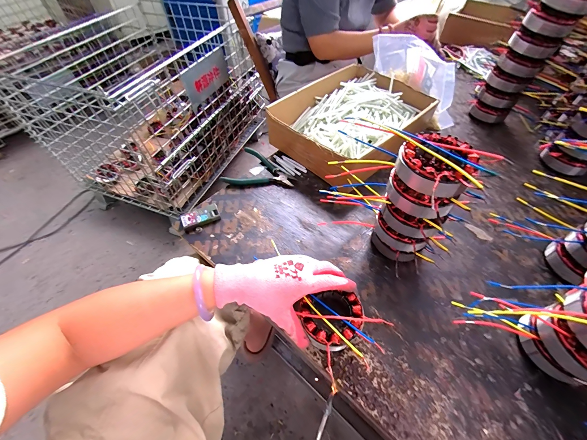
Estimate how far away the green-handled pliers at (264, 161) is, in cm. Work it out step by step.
Edge pixels: (220, 180), (289, 180)
Actual span across the line of sight ≈ 14.8 cm
Apparent span = 289 - 220 = 69 px
Focal length ≈ 260 px
Distance = focal length · actual span / apparent span = 260 · 14.8 / 69 = 55.8 cm
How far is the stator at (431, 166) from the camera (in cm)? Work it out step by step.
Edge pixels: (395, 163), (478, 163)
Actual span across the line of sight ≈ 10.0 cm
Apparent span = 478 - 395 = 83 px
Distance = focal length · actual span / apparent span = 260 · 10.0 / 83 = 31.3 cm
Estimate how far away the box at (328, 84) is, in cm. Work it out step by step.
Edge pixels: (268, 139), (437, 101)
Actual span across the line of sight ≈ 40.0 cm
Apparent span = √((437 - 268)² + (139 - 101)²) = 173 px
Distance = focal length · actual span / apparent span = 260 · 40.0 / 173 = 60.1 cm
